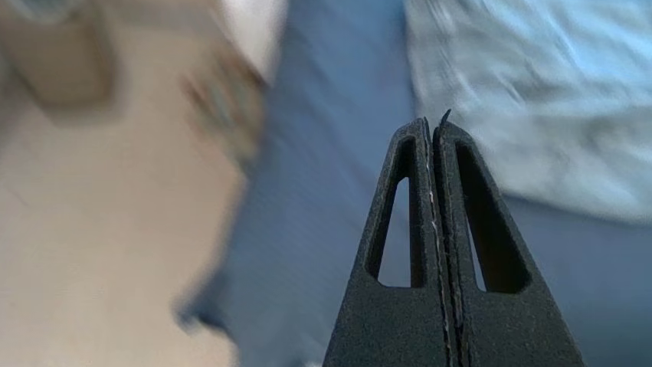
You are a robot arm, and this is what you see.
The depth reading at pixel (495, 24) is 60.6 centimeters.
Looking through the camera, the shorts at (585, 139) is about 53.8 centimeters away.
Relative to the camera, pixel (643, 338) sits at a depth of 52.4 centimeters.
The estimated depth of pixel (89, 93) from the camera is 134.4 centimeters.
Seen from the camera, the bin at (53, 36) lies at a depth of 119.2 centimeters.
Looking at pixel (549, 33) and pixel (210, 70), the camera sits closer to pixel (549, 33).
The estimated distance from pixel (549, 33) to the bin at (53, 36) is 107.5 centimeters.
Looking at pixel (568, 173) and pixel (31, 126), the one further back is pixel (31, 126).
